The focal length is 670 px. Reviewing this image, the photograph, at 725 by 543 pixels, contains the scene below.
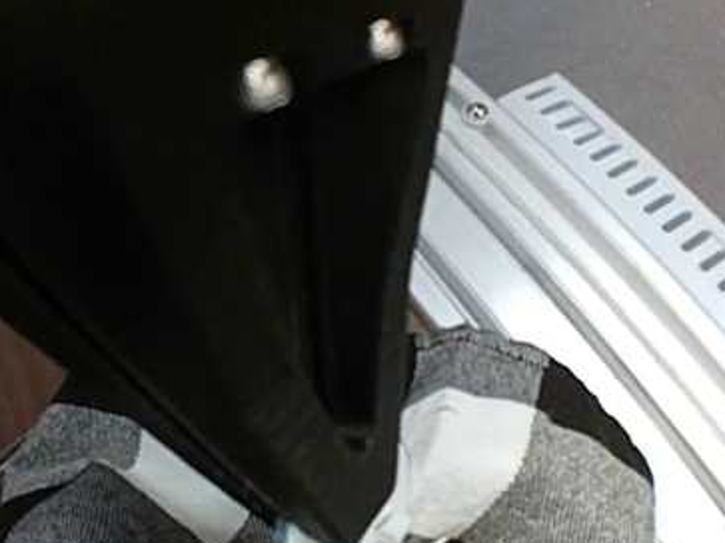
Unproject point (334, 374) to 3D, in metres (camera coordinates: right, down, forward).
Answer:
(-0.004, 0.013, 0.087)

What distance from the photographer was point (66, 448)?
0.160 metres

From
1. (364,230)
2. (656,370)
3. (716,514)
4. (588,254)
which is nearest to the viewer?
(364,230)

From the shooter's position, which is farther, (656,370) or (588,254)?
(588,254)

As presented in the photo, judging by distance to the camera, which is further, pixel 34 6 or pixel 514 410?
pixel 514 410

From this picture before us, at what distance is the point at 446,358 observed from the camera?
147 millimetres

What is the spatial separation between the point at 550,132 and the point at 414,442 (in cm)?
19.7

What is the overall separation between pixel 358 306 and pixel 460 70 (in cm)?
25.3

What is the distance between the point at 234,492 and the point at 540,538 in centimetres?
7.0

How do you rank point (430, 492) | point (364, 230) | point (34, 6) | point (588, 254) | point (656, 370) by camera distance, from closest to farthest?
point (34, 6) < point (364, 230) < point (430, 492) < point (656, 370) < point (588, 254)

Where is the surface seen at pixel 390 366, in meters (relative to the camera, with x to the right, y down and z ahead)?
(0.004, 0.012, 0.088)

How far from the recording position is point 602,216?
259mm

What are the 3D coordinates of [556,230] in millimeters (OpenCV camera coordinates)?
(76, -16, 257)

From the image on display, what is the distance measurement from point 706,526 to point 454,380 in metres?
0.119

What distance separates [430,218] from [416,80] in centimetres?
18.9

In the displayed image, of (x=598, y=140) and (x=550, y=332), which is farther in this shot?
(x=598, y=140)

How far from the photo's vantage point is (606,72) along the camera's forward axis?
0.309 meters

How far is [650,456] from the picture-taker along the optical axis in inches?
8.05

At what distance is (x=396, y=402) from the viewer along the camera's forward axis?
0.091m

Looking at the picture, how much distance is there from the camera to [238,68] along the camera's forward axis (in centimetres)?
4.8

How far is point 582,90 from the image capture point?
0.301 m

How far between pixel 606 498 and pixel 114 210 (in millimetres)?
119

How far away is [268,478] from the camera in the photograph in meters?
0.071
